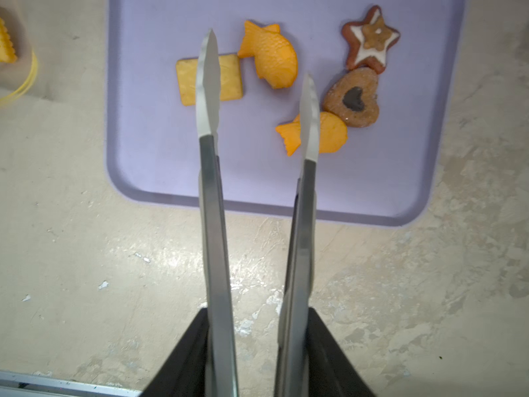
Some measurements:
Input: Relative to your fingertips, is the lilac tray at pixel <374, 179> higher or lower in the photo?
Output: higher
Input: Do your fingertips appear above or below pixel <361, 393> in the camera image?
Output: above
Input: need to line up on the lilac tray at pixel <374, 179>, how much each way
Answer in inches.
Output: right 4.6 in; up 0.0 in
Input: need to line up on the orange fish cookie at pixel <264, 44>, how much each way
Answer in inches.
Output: right 0.1 in; up 4.4 in
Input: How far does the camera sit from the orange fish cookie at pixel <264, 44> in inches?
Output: roughly 7.7 in
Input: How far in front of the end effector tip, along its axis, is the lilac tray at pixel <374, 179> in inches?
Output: roughly 5.9 in
